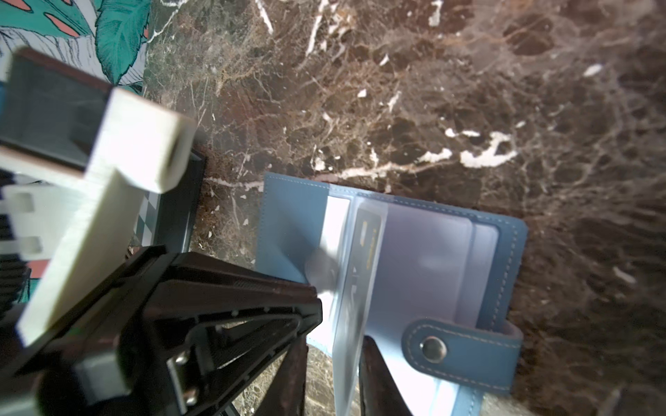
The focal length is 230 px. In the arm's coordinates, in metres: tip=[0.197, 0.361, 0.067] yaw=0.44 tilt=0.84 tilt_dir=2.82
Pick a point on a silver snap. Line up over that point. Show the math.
Silver snap: pixel (433, 347)
Going straight down, the gripper lands at: (375, 320)
Gap right in the image: about 0.034 m
Gap up in the image: about 0.002 m
Image right, in the arm's axes = (cos(yaw), sin(yaw)) = (cos(0.44), sin(0.44)) = (0.905, 0.426)
Image up, in the arm's axes = (-sin(yaw), cos(yaw)) = (-0.426, 0.905)
Move = gap right * image right + gap up * image up = 0.034 * (0.905, 0.426) + 0.002 * (-0.426, 0.905) = (0.030, 0.016) m
New position = tip + move = (0.197, 0.361) + (0.030, 0.016) = (0.227, 0.377) m
Length of the move = sqrt(0.030^2 + 0.016^2) = 0.034 m
Lined up to begin with (within 0.02 m)? 0.034 >= 0.02, so no
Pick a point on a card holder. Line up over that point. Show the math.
Card holder: pixel (435, 288)
Going straight down, the gripper lands at: (375, 320)
Gap right in the image: about 0.030 m
Gap up in the image: about 0.019 m
Image right, in the arm's axes = (cos(yaw), sin(yaw)) = (cos(0.44), sin(0.44)) = (0.905, 0.426)
Image up, in the arm's axes = (-sin(yaw), cos(yaw)) = (-0.426, 0.905)
Move = gap right * image right + gap up * image up = 0.030 * (0.905, 0.426) + 0.019 * (-0.426, 0.905) = (0.019, 0.030) m
New position = tip + move = (0.197, 0.361) + (0.019, 0.030) = (0.216, 0.391) m
Length of the move = sqrt(0.019^2 + 0.030^2) = 0.036 m
Lined up to begin with (within 0.02 m)? 0.036 >= 0.02, so no
